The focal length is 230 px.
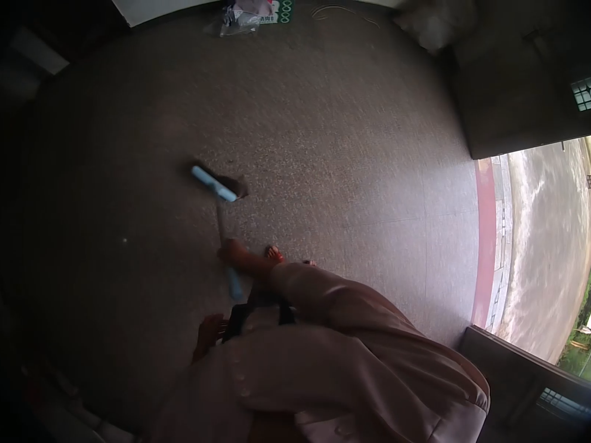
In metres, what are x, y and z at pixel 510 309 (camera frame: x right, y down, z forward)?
(2.682, 1.207, 1.740)

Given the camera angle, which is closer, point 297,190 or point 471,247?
point 297,190

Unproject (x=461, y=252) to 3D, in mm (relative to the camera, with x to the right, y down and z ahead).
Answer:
(1278, 263, 1419)

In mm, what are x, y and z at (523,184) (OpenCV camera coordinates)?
(2634, -387, 1601)

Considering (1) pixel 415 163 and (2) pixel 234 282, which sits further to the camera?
(1) pixel 415 163

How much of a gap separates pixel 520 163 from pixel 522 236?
2.900ft

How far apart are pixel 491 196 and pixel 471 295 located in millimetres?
903

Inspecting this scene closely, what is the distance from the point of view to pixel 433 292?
1.413 meters

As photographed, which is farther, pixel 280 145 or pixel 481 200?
pixel 481 200

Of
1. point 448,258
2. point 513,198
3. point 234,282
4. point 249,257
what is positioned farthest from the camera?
point 513,198

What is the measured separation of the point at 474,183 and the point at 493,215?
1.301ft

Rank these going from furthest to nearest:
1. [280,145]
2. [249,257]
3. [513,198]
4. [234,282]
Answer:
[513,198]
[280,145]
[249,257]
[234,282]

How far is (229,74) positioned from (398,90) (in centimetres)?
120.2

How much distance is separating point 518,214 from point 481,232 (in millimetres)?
921

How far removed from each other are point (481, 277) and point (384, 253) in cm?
112.7

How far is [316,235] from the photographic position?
1.305 m

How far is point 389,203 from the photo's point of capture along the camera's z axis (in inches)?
52.18

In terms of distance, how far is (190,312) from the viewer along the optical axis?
1.299m

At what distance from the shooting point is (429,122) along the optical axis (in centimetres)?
133.8

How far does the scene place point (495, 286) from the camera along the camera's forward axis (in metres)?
1.530

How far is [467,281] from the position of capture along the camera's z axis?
146.8 cm

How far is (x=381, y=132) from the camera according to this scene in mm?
1307

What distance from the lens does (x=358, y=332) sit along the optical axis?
24.5 cm
